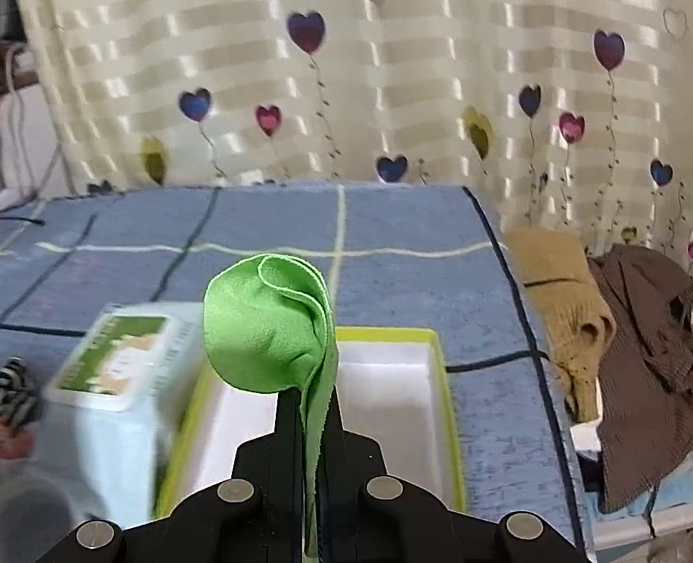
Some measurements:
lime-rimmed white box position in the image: <382, 332>
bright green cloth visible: Yes.
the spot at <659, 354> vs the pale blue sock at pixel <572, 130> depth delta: No pale blue sock visible.
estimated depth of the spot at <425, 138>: 63 cm.
